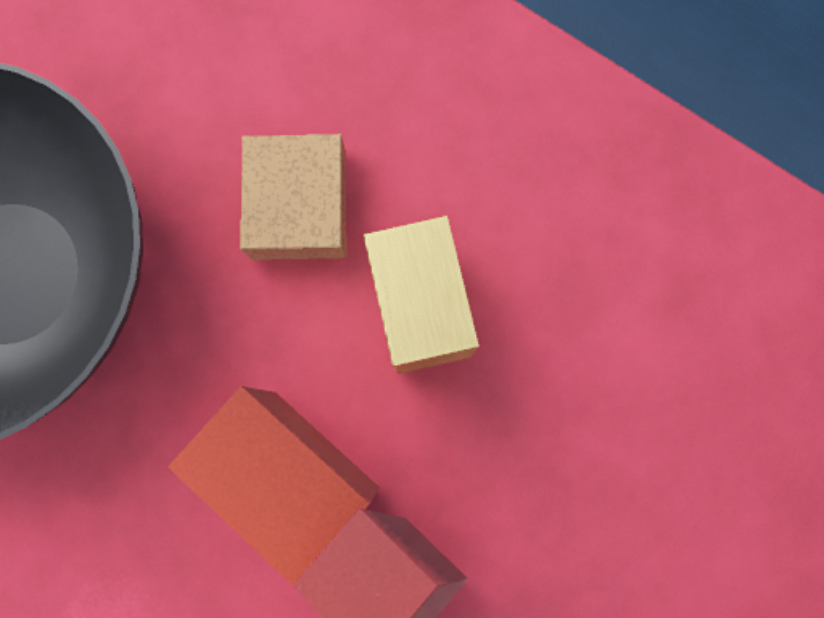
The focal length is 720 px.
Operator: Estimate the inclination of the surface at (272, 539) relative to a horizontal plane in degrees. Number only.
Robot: 0
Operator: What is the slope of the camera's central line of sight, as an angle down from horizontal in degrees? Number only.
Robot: 81
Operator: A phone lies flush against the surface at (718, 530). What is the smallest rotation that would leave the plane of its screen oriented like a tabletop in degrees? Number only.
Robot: 0
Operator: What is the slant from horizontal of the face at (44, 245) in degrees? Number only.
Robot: 0
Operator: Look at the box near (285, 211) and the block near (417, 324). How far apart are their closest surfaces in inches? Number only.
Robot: 0.6
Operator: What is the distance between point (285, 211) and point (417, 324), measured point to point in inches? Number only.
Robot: 4.1
